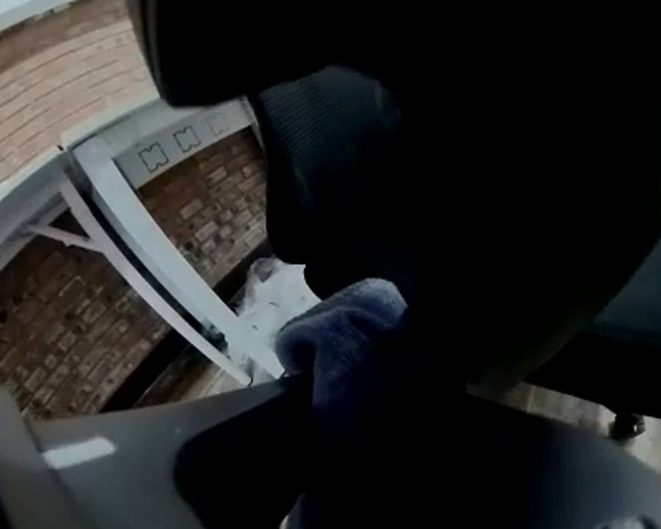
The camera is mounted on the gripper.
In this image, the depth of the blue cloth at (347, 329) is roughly 4.0 in.
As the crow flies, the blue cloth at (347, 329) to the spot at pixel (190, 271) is 19.2 in.
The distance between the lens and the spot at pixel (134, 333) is 33.2 in.
